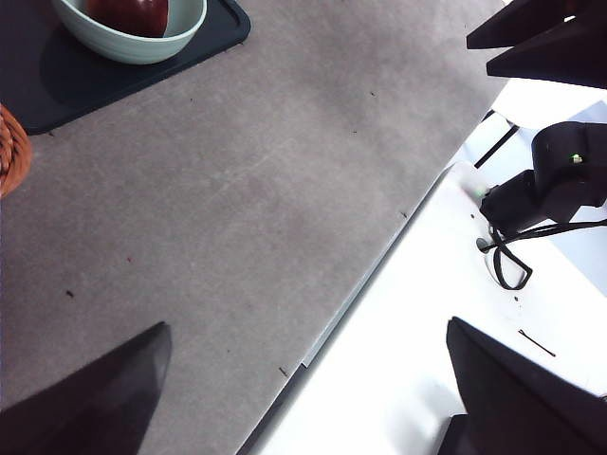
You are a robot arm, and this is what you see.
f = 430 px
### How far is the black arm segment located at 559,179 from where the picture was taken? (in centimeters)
41.8 centimeters.

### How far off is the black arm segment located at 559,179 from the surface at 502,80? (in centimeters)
34.7 centimeters.

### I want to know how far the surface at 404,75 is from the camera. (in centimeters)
57.0 centimeters.

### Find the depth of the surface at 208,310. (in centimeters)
32.1 centimeters.

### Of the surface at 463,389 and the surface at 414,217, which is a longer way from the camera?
The surface at 414,217.

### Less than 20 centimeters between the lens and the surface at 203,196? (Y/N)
N.

